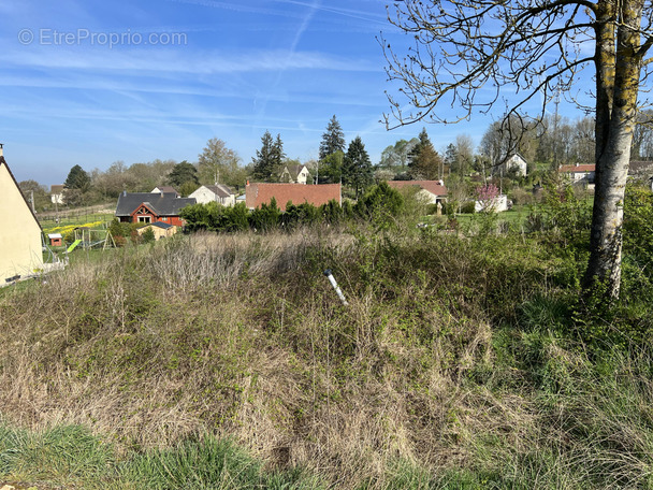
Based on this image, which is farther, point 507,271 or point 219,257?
point 219,257

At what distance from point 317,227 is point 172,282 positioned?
5.17m

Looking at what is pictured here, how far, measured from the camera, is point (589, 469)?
252 centimetres

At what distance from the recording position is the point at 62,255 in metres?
26.2

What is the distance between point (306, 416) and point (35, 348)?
2.94m

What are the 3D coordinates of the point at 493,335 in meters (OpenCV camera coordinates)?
(1.71, 0.93, 3.99)

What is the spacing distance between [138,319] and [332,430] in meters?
2.63

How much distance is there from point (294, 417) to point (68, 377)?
2.24 meters

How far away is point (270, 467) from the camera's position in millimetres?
2932

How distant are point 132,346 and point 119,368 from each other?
28 centimetres

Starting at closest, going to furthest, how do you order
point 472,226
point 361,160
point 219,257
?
1. point 472,226
2. point 219,257
3. point 361,160

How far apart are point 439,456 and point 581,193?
38.3 ft

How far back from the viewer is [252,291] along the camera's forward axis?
5285 millimetres

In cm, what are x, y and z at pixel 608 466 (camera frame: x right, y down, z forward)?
(180, 141, 249)

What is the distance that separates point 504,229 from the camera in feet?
24.3

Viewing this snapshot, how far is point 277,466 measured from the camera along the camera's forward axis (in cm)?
292

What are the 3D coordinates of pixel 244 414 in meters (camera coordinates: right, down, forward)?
(-0.70, 1.45, 3.34)

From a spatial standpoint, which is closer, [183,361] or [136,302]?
[183,361]

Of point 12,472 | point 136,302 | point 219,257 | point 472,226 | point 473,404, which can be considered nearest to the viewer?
point 12,472

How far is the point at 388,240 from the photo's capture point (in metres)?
5.58

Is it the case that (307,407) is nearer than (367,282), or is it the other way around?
(307,407)

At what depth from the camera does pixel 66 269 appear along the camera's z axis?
241 inches

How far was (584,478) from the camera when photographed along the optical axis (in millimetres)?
2504
